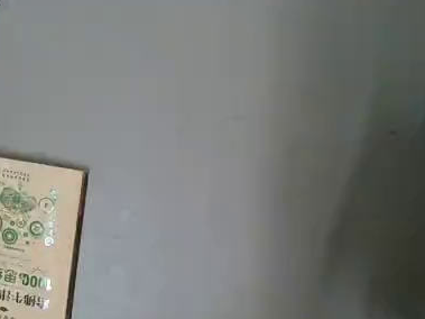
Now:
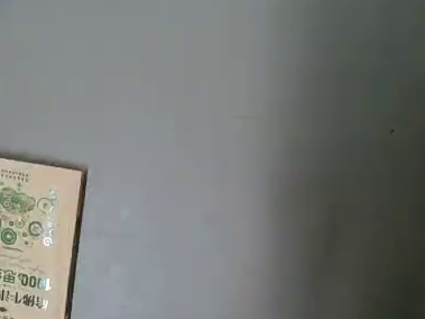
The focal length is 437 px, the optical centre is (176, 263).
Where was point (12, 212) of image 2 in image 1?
[14, 212]
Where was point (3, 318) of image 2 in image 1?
[4, 318]
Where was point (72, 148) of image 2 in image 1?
[73, 148]
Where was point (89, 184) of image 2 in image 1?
[90, 184]
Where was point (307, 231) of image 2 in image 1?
[308, 232]
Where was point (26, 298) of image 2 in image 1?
[27, 297]
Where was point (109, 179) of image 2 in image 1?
[110, 179]
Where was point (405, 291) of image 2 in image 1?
[406, 292]
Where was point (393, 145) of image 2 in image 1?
[394, 146]
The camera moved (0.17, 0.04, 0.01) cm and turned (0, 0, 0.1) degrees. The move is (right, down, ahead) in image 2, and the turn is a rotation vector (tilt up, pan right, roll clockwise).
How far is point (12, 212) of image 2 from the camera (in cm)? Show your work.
In image 1: (14, 212)
Lens distortion: small
With the camera's turn undone = (14, 212) rotated by (0, 0, -0.1) degrees = (14, 212)
Shift in x = 14 - 12 = 2 px, too small to triangulate
Depth ≈ 55.9 cm
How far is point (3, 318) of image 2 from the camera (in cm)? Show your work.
In image 1: (4, 318)
Lens distortion: small
With the camera's turn undone = (4, 318) rotated by (0, 0, -0.1) degrees = (4, 318)
Shift in x = 4 - 3 = 1 px, too small to triangulate
Depth ≈ 59.3 cm
